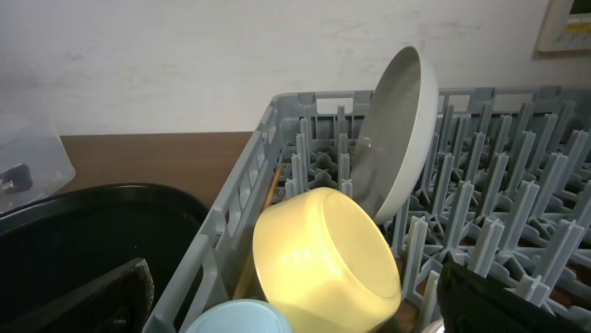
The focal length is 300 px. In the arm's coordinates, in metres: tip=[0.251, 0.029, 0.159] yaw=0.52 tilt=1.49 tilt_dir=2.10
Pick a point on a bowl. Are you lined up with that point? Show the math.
Bowl: at (322, 259)
Where the gripper would land, going straight down: below the picture
Offset right in the picture ≈ 0.012 m
Offset up in the picture ≈ 0.049 m
Picture right, in the arm's axes = (cos(yaw), sin(yaw)) = (cos(0.52), sin(0.52)) = (0.868, 0.497)
Picture up, in the arm's axes = (-sin(yaw), cos(yaw)) = (-0.497, 0.868)
Move = offset right × picture right + offset up × picture up = 0.012 × (0.868, 0.497) + 0.049 × (-0.497, 0.868) = (-0.014, 0.048) m
Goal = tip + move = (0.251, 0.029) + (-0.014, 0.048) = (0.237, 0.077) m
Length of the move = √((-0.014)² + 0.048²) = 0.050 m
Lined up (within 0.02 m)? 0.050 ≥ 0.02, so no
